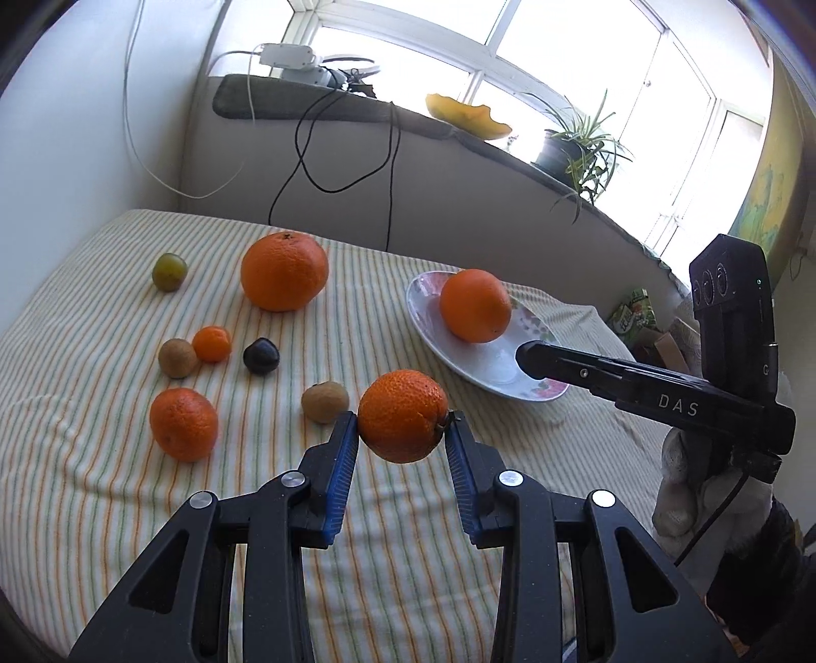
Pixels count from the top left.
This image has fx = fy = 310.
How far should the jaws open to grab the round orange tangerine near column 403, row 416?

Roughly 3.5 centimeters

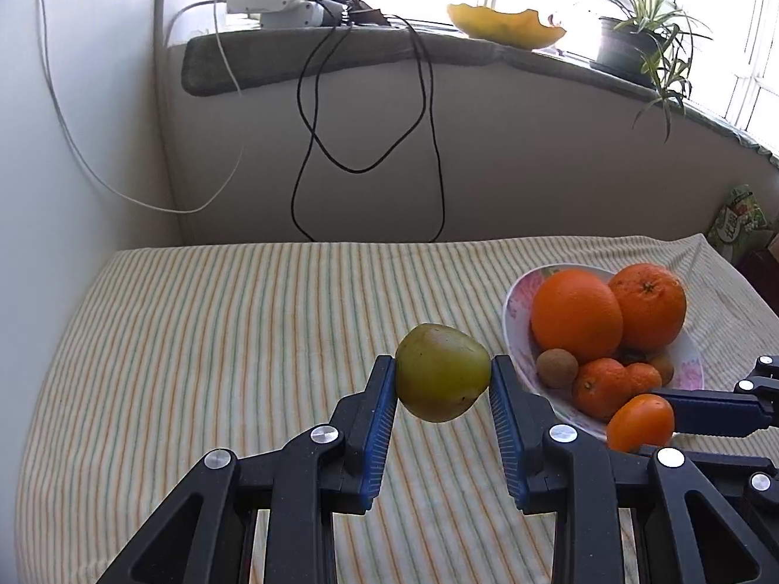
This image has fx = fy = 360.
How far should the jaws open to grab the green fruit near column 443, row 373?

Roughly 3.1 centimeters

